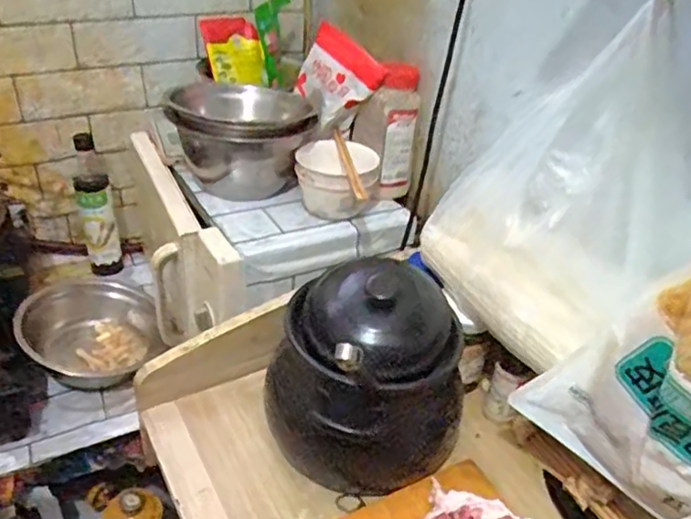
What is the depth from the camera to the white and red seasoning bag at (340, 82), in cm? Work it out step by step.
Opposite edges: (375, 58), (319, 128)
Real size across the view ≈ 13.0 cm
Apparent size = √((375 - 319)² + (128 - 58)²) = 90 px
Focal length ≈ 620 px
Distance = focal length · real size / apparent size = 620 · 13.0 / 90 = 89.6 cm
